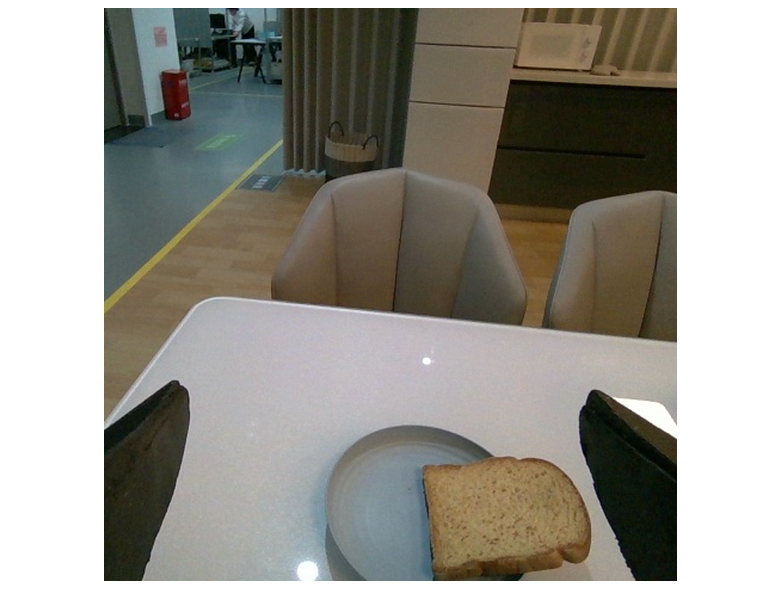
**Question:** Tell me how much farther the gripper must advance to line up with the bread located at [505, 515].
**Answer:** 19.3 cm

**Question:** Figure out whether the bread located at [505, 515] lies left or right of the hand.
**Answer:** right

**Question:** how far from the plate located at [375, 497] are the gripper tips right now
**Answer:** 42.1 cm

